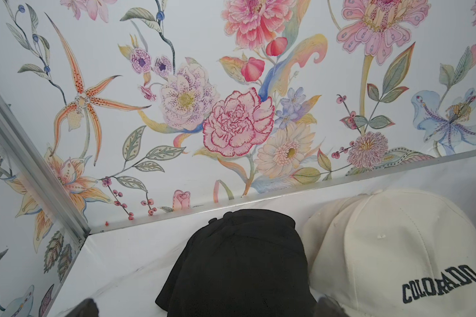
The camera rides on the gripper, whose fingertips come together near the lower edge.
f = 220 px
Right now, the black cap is 14.4 centimetres from the gripper tips.
